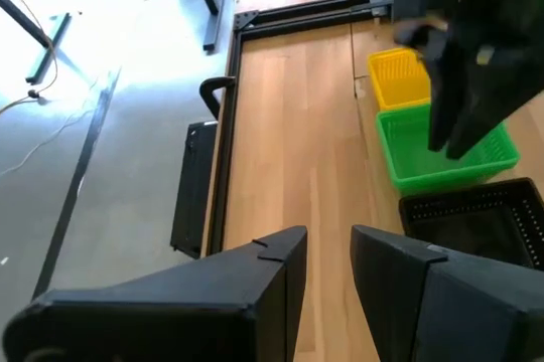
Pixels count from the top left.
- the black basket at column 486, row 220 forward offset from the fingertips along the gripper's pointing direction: 30.3 centimetres.
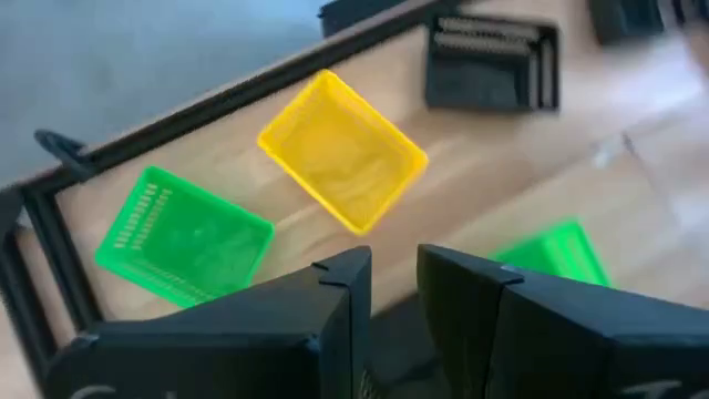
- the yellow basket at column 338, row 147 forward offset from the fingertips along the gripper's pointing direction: 35.2 centimetres.
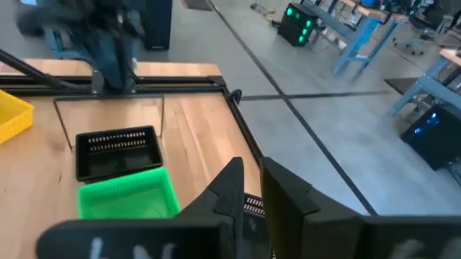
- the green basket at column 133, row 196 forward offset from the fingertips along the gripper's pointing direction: 29.6 centimetres.
